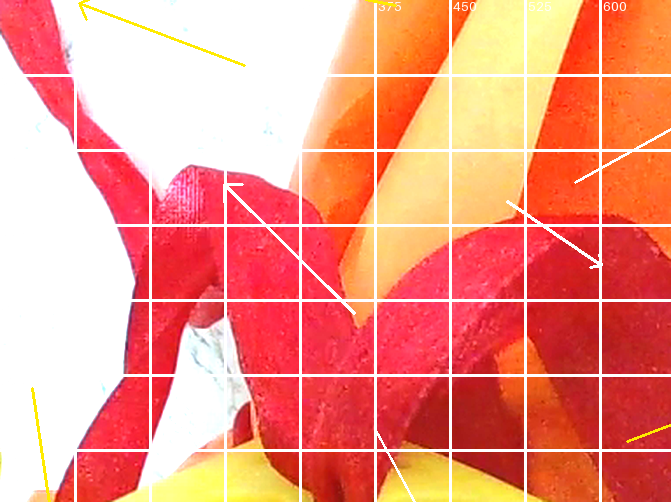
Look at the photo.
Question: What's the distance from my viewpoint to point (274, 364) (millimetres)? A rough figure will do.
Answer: 78 mm

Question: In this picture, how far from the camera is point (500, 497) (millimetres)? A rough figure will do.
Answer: 73 mm

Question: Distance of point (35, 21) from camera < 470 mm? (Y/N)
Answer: Y

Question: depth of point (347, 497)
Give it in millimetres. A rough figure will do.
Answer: 71 mm

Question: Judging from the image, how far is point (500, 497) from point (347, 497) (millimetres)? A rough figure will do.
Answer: 16 mm

